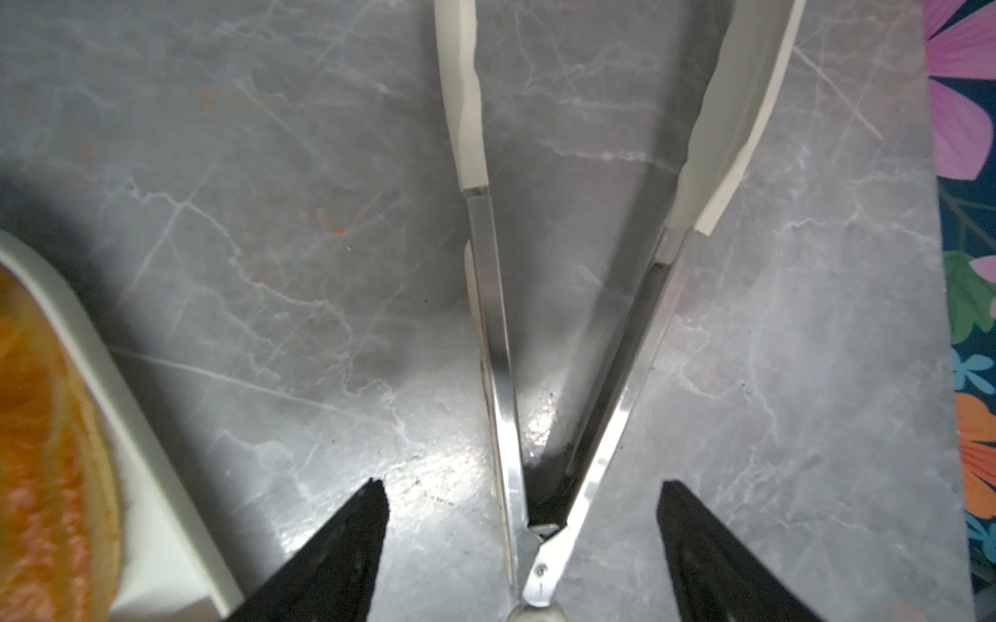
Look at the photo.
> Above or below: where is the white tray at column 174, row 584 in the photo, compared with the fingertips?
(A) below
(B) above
A
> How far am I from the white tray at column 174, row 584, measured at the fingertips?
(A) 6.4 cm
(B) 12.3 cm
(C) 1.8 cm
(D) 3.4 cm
B
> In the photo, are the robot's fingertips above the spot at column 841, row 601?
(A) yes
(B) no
A
